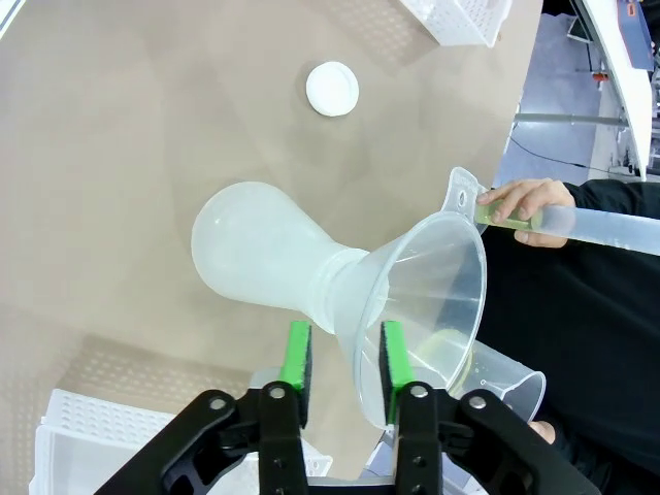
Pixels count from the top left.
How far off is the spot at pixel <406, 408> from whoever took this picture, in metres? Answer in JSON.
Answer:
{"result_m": 0.09}
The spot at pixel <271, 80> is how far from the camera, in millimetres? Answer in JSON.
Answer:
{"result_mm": 311}
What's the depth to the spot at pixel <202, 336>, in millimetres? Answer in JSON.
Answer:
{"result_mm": 325}
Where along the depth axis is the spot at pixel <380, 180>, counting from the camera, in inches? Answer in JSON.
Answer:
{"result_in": 16}
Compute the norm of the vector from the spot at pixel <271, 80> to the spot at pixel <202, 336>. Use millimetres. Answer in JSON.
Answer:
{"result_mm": 243}
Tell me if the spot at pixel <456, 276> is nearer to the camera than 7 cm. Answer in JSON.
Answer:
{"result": false}
